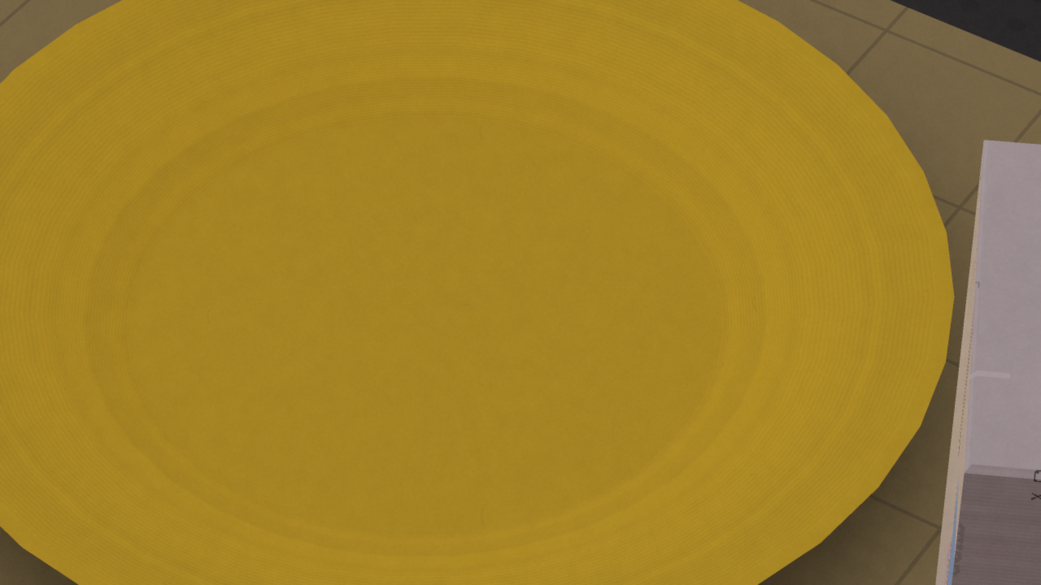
Q: Work out how far the point at [228, 580] is from the camera's viewpoint.
1. 0.706 m
2. 0.380 m
3. 0.205 m
4. 1.311 m
A: 1
Q: Does the plate at pixel [452, 294] or the point at [1000, 382] sit farther from the camera?
1. the point at [1000, 382]
2. the plate at pixel [452, 294]
A: 2
Q: Estimate the distance from the camera to the point at [567, 131].
1. 0.476 m
2. 0.799 m
3. 0.284 m
A: 2
